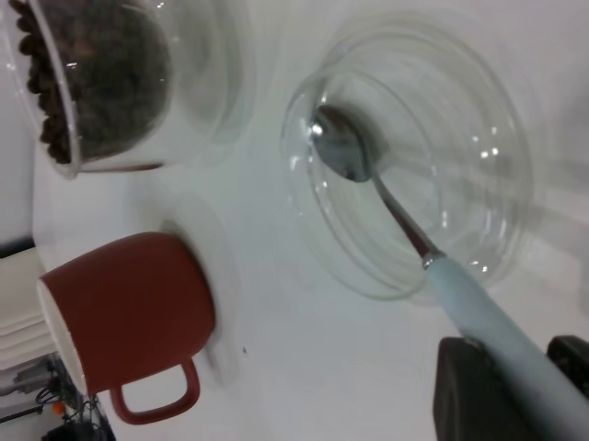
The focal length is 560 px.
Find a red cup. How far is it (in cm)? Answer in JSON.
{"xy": [127, 307], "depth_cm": 33.1}
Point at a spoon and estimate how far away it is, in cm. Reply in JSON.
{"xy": [344, 138], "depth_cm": 19.8}
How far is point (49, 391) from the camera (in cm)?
206.7
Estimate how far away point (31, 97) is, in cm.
26.0
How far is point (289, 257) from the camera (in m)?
0.266
